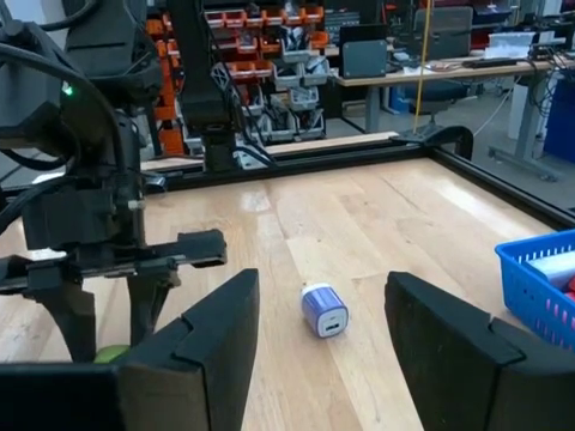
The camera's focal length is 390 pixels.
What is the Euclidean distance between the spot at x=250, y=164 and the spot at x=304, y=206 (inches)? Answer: It comes to 6.2 in.
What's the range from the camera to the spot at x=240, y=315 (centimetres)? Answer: I'd say 7.8 cm.
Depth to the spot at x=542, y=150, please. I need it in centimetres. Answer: Close to 311.5 cm.
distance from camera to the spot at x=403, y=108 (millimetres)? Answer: It's 3547 mm away.
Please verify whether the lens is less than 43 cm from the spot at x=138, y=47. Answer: Yes.
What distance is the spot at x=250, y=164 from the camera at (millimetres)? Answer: Roughly 659 mm.
